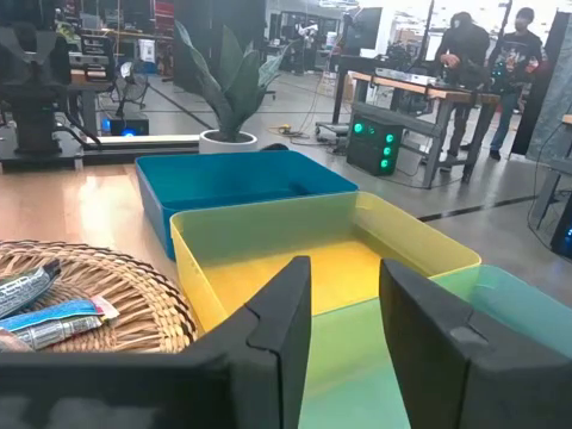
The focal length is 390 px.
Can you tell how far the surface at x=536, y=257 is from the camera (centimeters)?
Approximately 247.7 cm.
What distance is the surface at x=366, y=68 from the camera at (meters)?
Approximately 4.007 m.
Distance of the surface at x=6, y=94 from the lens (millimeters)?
Approximately 513 mm.
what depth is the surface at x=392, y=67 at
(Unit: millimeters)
Approximately 3757 mm.
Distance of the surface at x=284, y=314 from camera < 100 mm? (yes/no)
Yes.
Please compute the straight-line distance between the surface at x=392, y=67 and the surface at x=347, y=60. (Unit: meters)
Approximately 0.548 m.
